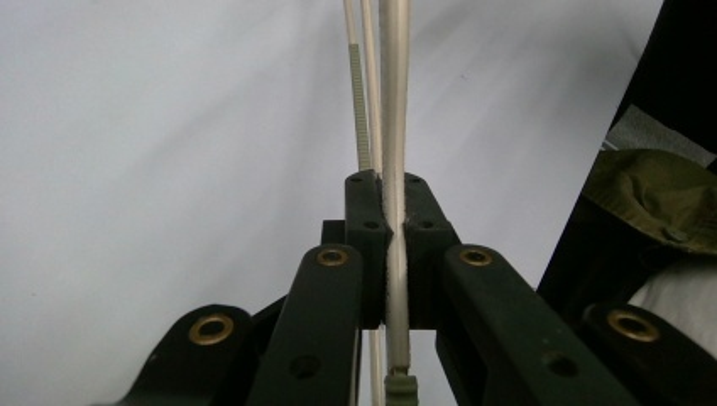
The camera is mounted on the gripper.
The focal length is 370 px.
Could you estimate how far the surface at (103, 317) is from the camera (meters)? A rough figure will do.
The surface at (103, 317) sits about 0.17 m away.
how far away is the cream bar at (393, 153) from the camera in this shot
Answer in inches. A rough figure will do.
Close to 3 in.
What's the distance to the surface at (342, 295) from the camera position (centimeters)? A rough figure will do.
About 7 cm.
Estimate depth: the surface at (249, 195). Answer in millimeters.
208 mm from the camera.
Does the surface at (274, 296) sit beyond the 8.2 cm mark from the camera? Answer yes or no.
yes
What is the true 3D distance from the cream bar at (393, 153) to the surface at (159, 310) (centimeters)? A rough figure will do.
15 cm
